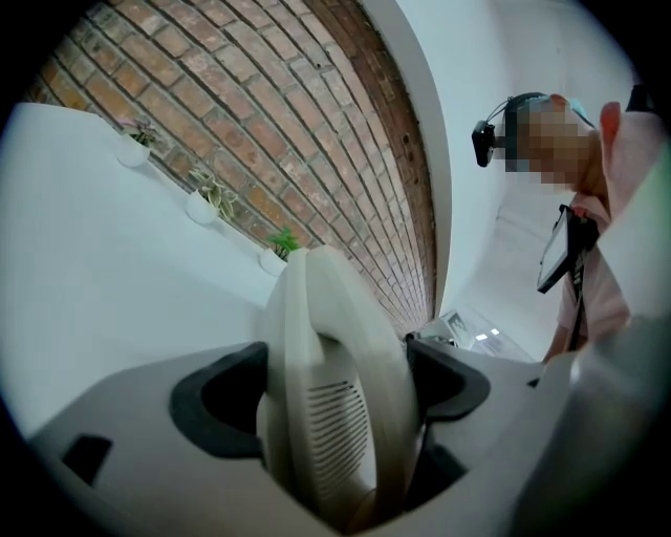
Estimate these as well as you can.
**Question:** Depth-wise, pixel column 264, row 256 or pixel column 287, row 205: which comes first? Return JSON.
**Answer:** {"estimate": "pixel column 264, row 256"}

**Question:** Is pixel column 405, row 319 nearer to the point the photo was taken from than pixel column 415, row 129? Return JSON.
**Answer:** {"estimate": false}

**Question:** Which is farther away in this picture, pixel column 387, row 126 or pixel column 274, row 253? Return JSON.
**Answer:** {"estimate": "pixel column 387, row 126"}

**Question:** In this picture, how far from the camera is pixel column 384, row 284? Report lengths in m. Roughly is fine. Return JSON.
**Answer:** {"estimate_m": 0.90}

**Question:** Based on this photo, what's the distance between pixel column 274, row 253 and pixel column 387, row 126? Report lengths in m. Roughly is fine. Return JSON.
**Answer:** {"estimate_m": 0.53}

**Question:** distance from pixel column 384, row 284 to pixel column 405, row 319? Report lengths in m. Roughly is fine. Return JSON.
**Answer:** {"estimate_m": 0.95}

